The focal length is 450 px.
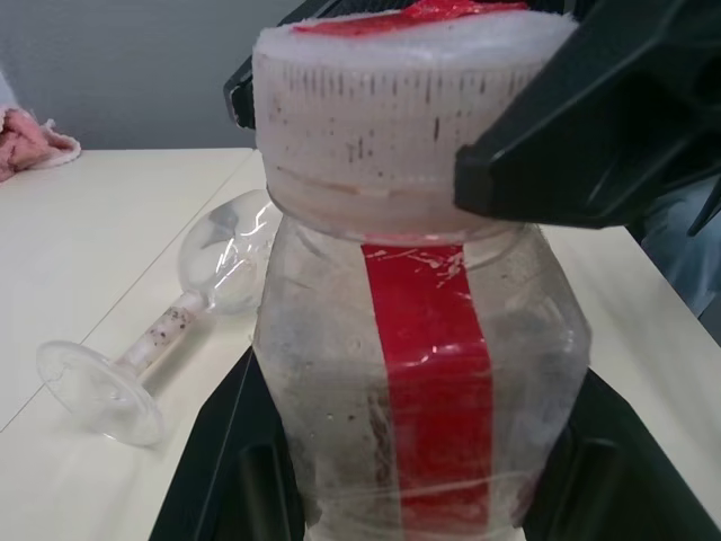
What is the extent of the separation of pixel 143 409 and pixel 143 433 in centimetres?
1.2

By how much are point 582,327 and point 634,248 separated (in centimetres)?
35.6

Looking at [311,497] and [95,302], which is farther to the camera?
[95,302]

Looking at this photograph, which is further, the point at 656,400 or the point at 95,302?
the point at 95,302

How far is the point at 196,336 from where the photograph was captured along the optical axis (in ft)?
0.941

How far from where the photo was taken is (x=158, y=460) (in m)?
0.215

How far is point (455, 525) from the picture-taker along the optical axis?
63mm

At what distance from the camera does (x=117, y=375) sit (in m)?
0.215

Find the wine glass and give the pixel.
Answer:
[208,272]

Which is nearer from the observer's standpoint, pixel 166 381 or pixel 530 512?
pixel 530 512

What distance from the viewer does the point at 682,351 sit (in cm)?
26.2

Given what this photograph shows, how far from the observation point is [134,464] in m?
0.213

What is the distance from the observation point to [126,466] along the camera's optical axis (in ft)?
0.699

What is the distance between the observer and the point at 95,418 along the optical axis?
232mm

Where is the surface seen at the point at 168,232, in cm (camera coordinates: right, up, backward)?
(-18.0, 3.8, -41.4)

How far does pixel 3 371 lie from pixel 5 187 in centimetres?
38.6

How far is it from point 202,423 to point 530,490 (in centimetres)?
4.6

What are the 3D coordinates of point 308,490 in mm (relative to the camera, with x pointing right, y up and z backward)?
(-8, -31, -63)
